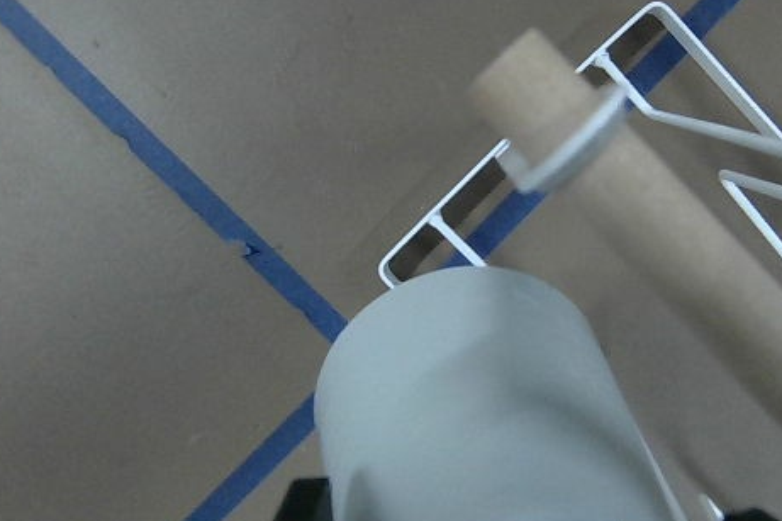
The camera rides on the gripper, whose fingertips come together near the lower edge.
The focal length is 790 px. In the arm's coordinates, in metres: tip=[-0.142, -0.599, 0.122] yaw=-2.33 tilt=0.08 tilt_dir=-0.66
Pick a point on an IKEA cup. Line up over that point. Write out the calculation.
IKEA cup: pixel (479, 408)
Where the gripper would land: (524, 504)
Gap right in the image ≈ -0.009 m
Gap up in the image ≈ 0.024 m
Image right, in the arm's axes = (cos(yaw), sin(yaw)) = (cos(-2.33), sin(-2.33)) = (-0.688, -0.725)
Image up, in the arm's axes = (-sin(yaw), cos(yaw)) = (0.725, -0.688)
Move = gap right * image right + gap up * image up = -0.009 * (-0.688, -0.725) + 0.024 * (0.725, -0.688) = (0.024, -0.010) m
Target = tip + move = (-0.142, -0.599) + (0.024, -0.010) = (-0.118, -0.609) m
Length of the move = sqrt(0.024^2 + (-0.010)^2) = 0.026 m
Lined up before the move (within 0.02 m)? 0.026 >= 0.02, so no
